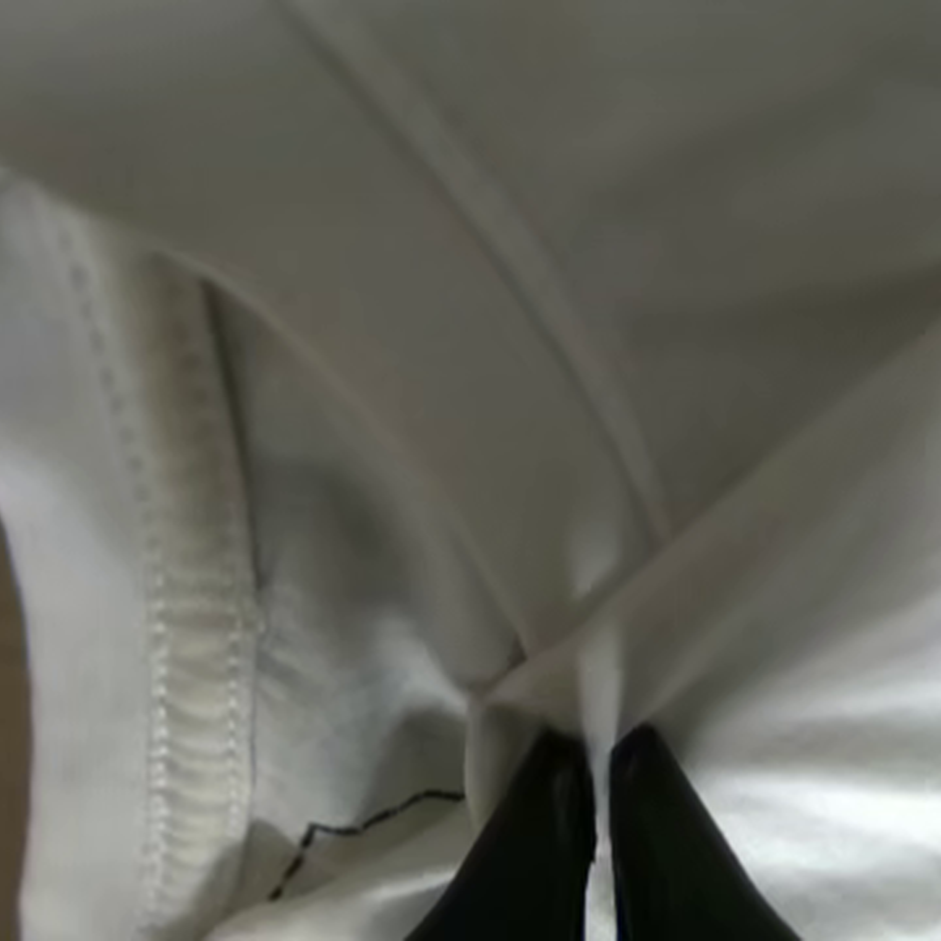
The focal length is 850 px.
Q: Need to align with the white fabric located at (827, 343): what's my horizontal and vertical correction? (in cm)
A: right: 2.0 / up: 5.1
